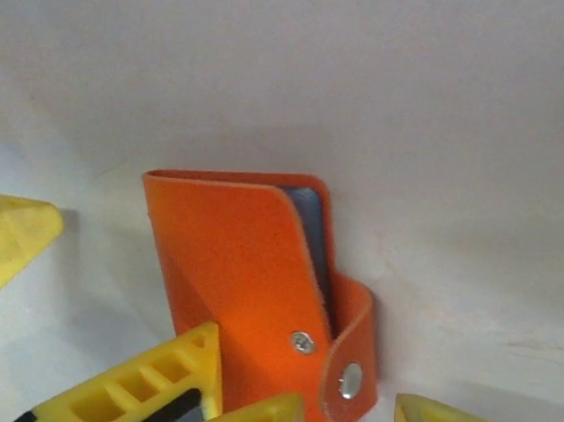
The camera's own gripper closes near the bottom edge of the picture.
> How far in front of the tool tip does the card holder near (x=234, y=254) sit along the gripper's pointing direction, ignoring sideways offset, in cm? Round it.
The card holder near (x=234, y=254) is 5 cm ahead.
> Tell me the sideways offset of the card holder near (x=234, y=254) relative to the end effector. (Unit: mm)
I'd say 35 mm to the left.
